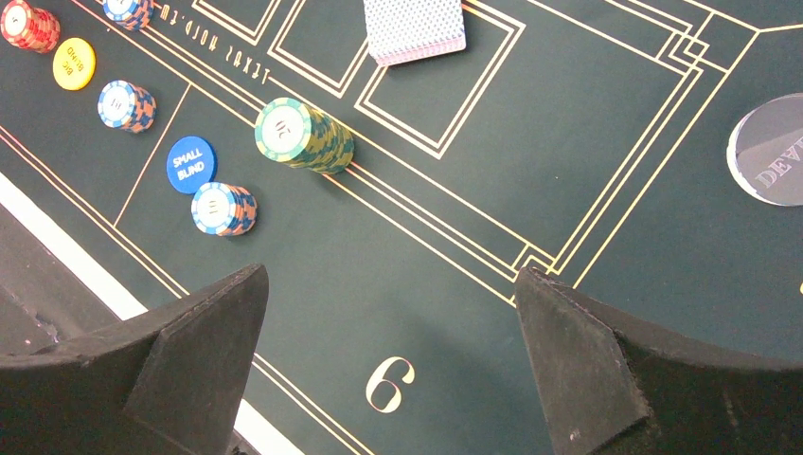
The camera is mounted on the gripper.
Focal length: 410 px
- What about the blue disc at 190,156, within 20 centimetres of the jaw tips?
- No.
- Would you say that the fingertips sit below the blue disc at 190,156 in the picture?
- Yes.
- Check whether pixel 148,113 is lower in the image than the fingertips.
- No.
